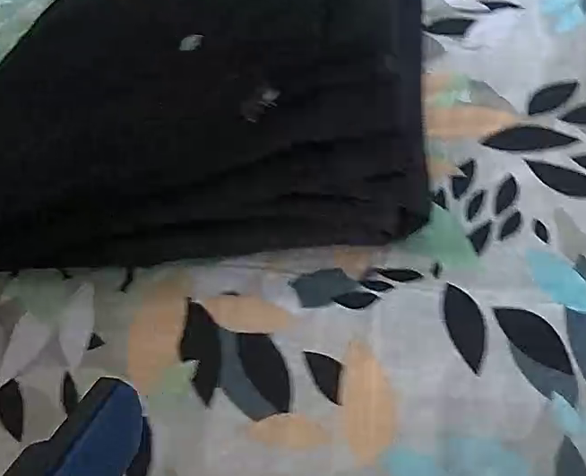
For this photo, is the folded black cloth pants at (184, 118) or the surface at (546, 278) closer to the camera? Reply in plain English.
Looks like the surface at (546, 278).
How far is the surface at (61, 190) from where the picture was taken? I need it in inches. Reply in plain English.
It's 9 inches away.
